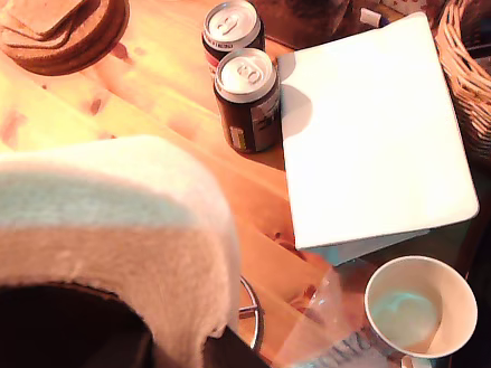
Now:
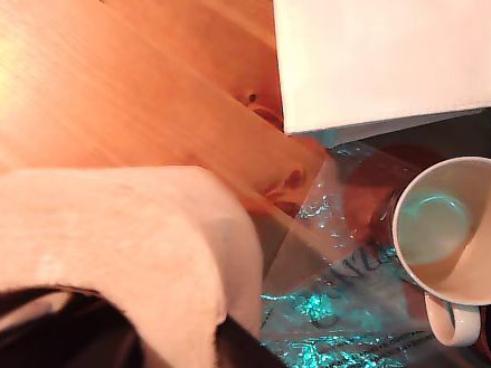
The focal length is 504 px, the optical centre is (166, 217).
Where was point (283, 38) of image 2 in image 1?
[291, 192]
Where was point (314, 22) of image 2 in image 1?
[310, 183]
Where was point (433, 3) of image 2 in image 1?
[380, 170]
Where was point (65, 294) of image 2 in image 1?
moved
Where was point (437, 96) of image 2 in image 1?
[388, 223]
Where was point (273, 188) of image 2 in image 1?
[295, 298]
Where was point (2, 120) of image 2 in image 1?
hidden
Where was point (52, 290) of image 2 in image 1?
moved
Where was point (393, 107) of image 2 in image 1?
[362, 231]
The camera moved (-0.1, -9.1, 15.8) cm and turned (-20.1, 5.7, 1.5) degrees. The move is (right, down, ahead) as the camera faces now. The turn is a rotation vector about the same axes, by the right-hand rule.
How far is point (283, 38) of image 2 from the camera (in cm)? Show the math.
Same point in image 1: (291, 192)
Lens distortion: small
With the camera's turn undone = (291, 192) rotated by (20.1, -5.7, -1.5) degrees = (243, 3)
Parallax in x = 243 - 283 = -40 px
Pixels from centre = 243 - 166 = 77 px
Depth = (focal length × move right - pixels from centre × move ahead) / parallax = (504 × (-0.1) - 77 × 15.8) / (-40) = (-50.4 - 1216.6) / (-40) = -1267 / (-40) = 31.7 cm
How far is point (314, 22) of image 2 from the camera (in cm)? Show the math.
Same point in image 1: (310, 183)
Lens distortion: small
With the camera's turn undone = (310, 183) rotated by (20.1, -5.7, -1.5) degrees = (264, -7)
Parallax in x = 264 - 314 = -50 px
Pixels from centre = 264 - 166 = 98 px
Depth = (focal length × move right - pixels from centre × move ahead) / parallax = (504 × (-0.1) - 98 × 15.8) / (-50) = (-50.4 - 1548.4) / (-50) = -1598.8 / (-50) = 32.0 cm
